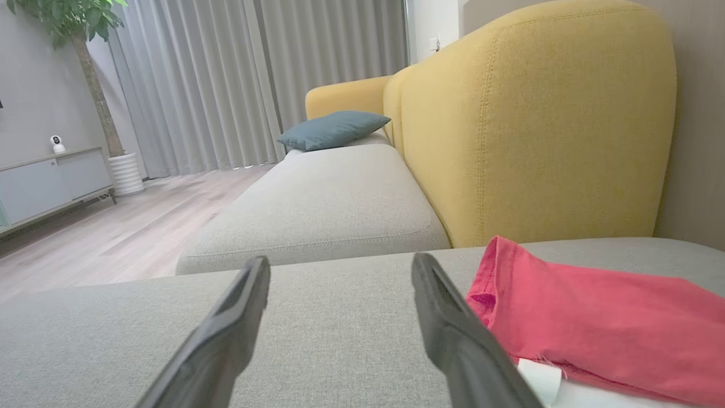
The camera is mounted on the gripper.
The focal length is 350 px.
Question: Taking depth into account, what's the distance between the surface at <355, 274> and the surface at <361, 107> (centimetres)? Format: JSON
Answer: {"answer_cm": 254.5}

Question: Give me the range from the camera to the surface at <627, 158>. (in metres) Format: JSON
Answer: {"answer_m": 0.550}

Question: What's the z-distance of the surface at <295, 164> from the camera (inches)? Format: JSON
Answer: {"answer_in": 53.6}

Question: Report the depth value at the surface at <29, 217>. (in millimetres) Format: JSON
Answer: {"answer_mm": 2047}

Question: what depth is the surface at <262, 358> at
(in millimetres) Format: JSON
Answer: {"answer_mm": 286}

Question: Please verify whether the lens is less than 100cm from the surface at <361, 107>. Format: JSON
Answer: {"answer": false}

